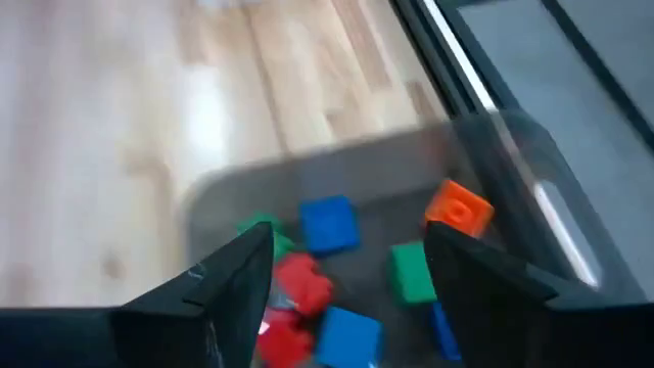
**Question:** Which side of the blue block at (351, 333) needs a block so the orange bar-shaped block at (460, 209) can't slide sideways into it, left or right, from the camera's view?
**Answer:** Right.

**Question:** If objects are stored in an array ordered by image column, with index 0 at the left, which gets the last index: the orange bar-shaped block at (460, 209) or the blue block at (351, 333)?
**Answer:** The orange bar-shaped block.

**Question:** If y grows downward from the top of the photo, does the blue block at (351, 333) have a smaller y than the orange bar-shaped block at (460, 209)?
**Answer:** No.

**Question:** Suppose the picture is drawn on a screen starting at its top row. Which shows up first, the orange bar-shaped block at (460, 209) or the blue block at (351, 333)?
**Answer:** The orange bar-shaped block.

